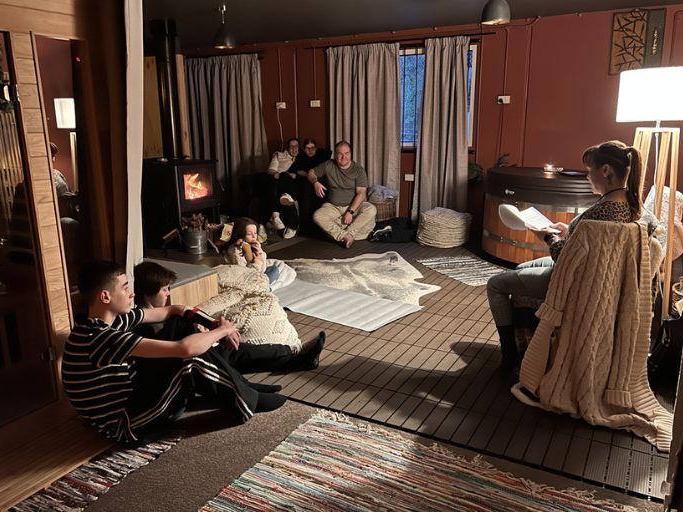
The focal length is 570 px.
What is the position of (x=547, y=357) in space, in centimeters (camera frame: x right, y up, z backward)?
(86, -43, -240)

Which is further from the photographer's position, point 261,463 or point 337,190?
point 337,190

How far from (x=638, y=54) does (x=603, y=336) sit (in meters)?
3.79

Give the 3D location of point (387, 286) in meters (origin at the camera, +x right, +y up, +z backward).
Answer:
(0.34, -0.23, -4.22)

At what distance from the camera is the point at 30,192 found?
2.07m

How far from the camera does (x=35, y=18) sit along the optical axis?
1.99 metres

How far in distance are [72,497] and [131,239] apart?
3.22 feet

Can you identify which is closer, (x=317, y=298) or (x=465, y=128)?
(x=317, y=298)

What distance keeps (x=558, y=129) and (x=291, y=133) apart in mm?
3095

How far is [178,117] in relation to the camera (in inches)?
229

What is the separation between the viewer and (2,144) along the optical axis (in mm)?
2032

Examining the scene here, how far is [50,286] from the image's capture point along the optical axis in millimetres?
2167

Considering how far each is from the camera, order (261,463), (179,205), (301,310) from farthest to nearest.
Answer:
(179,205)
(301,310)
(261,463)

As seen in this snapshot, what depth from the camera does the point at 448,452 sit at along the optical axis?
2138mm

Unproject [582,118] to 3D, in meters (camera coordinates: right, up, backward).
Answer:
(2.26, 1.29, -5.37)

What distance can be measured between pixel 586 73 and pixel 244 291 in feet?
13.0

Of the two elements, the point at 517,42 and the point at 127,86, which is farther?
the point at 517,42

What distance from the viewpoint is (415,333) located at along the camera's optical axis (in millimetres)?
3312

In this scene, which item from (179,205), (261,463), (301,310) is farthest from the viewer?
(179,205)

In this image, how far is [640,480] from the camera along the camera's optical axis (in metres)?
1.97

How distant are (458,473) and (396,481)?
0.23m

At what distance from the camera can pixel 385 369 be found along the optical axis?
283cm

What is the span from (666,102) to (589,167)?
34.0 inches
